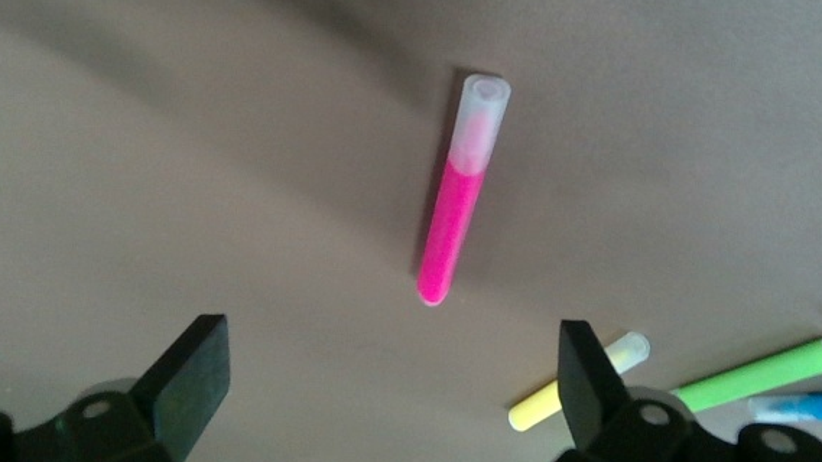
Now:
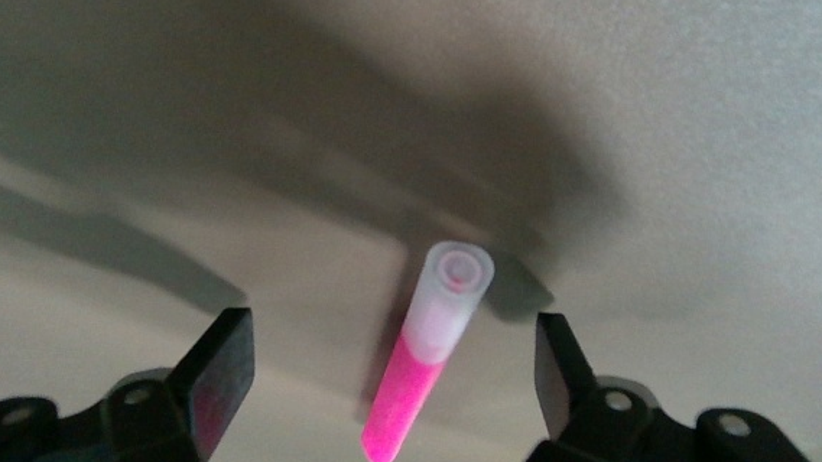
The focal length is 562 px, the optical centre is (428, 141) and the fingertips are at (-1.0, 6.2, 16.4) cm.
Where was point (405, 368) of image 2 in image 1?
[448, 188]
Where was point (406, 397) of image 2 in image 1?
[453, 218]
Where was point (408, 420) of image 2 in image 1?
[456, 241]
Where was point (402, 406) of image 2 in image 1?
[450, 228]
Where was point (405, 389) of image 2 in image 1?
[452, 210]
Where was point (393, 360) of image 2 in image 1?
[439, 187]
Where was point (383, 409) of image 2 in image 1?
[435, 237]
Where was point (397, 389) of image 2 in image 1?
[446, 212]
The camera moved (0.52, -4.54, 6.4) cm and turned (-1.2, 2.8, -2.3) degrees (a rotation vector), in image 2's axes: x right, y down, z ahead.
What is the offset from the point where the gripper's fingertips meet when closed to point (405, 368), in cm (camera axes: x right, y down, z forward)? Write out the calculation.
Same point in image 1: (448, 188)
Lens distortion: small
Without the rotation = (448, 188) rotated by (1.2, -2.8, 2.3) degrees = (419, 176)
Disparity in y = 176 - 368 = -192 px
Pixels from centre = 176 - 141 = 35 px
Depth = (focal length * move down - pixels from centre * move ahead) / disparity = (562 * (-4.54) - 35 * 6.4) / (-192) = (-2551.48 - 224) / (-192) = -2775.48 / (-192) = 14.5 cm
Right of the camera = (x - centre x) * depth / focal length = (405 - 428) * 14.5 / 562 = -0.6 cm
Down from the camera = (y - centre y) * depth / focal length = (368 - 141) * 14.5 / 562 = 5.9 cm
From the fingertips = (right, down, depth) - fingertips = (-0.6, 5.9, 14.5) - (-1.0, 6.2, 16.4) = (0.4, -0.3, -1.9) cm
Between the fingers? yes
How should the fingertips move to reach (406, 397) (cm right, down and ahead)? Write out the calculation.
Same point in image 1: (453, 218)
Lens distortion: small
Without the rotation = (453, 218) rotated by (1.2, -2.8, 2.3) degrees = (423, 206)
Disparity in y = 206 - 397 = -191 px
Pixels from centre = 206 - 141 = 65 px
Depth = (focal length * move down - pixels from centre * move ahead) / disparity = (562 * (-4.54) - 65 * 6.4) / (-191) = (-2551.48 - 416) / (-191) = -2967.48 / (-191) = 15.5 cm
Right of the camera = (x - centre x) * depth / focal length = (406 - 428) * 15.5 / 562 = -0.6 cm
Down from the camera = (y - centre y) * depth / focal length = (397 - 141) * 15.5 / 562 = 7.1 cm
From the fingertips = (right, down, depth) - fingertips = (-0.6, 7.1, 15.5) - (-1.0, 6.2, 16.4) = (0.4, 0.9, -0.9) cm
Between the fingers? yes
